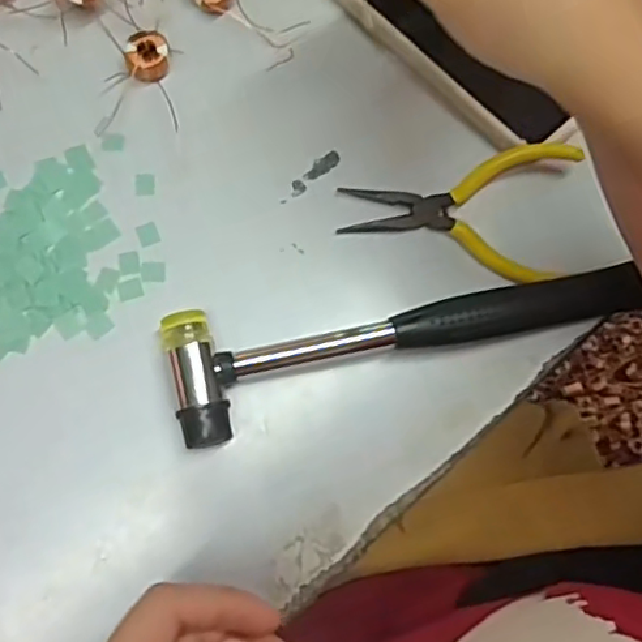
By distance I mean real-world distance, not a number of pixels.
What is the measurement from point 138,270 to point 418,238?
141 millimetres

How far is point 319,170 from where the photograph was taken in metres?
0.381

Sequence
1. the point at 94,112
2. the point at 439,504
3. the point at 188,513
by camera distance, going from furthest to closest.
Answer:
the point at 439,504, the point at 94,112, the point at 188,513

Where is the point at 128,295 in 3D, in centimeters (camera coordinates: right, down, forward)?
(-9.5, -1.3, 35.0)

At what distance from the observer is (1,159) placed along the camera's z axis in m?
0.352

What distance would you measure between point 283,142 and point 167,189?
0.067m

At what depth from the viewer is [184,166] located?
1.210 feet

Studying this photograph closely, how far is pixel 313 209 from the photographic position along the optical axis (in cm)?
37.4

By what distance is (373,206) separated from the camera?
0.373 m

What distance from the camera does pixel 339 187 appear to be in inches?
14.79

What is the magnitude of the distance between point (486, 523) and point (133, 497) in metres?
0.220

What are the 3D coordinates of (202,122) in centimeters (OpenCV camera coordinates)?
(-6.3, -10.6, 37.4)

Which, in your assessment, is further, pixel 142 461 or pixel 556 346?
pixel 556 346

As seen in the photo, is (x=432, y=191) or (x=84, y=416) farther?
(x=432, y=191)

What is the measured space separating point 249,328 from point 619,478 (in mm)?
284

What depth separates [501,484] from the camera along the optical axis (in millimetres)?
474

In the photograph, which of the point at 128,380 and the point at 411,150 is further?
the point at 411,150

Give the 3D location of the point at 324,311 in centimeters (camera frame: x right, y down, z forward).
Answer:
(0.0, -0.6, 36.7)

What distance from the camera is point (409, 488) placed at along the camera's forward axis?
352 mm

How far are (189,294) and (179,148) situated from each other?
79mm

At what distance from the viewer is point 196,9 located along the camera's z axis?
0.380m

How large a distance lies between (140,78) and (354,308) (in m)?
0.164

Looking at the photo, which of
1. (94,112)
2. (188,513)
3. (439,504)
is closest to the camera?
(188,513)
